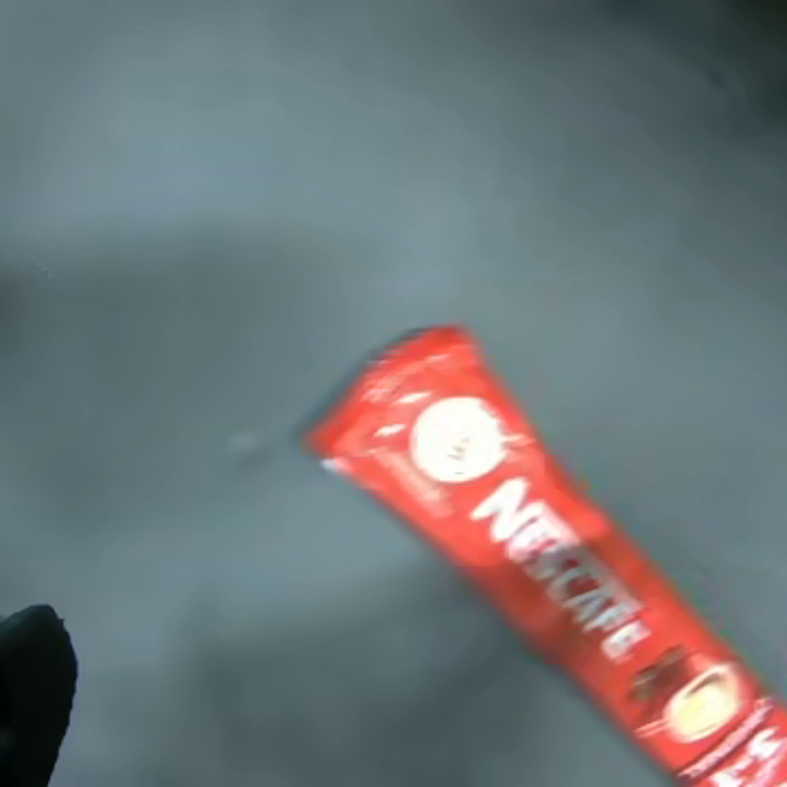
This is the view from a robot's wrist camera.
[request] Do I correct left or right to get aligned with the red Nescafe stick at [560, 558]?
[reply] right
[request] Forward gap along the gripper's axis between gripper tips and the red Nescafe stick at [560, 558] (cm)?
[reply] 4.6 centimeters
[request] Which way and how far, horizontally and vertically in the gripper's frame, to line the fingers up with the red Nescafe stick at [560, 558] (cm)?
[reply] 2.5 centimeters to the right, 2.3 centimeters down
